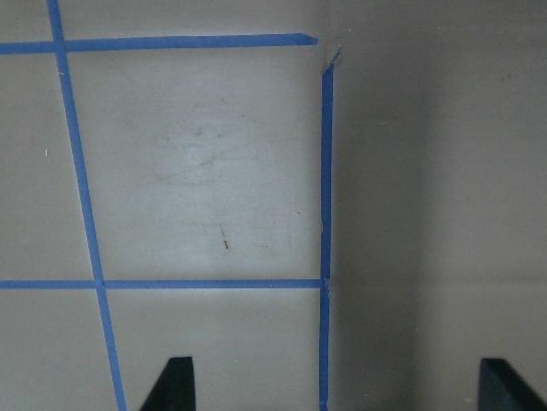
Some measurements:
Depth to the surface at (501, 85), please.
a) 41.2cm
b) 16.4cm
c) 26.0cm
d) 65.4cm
a
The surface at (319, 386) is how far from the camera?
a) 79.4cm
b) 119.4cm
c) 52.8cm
c
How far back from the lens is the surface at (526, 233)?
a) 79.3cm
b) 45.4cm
b
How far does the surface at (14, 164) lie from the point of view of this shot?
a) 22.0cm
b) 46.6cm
b
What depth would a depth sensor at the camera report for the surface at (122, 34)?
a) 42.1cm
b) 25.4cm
a
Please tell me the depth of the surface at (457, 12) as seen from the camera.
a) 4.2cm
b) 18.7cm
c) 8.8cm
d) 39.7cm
d
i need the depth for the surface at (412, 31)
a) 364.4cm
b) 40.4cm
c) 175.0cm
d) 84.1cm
b
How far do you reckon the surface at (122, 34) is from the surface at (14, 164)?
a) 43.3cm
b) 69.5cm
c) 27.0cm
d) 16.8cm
d
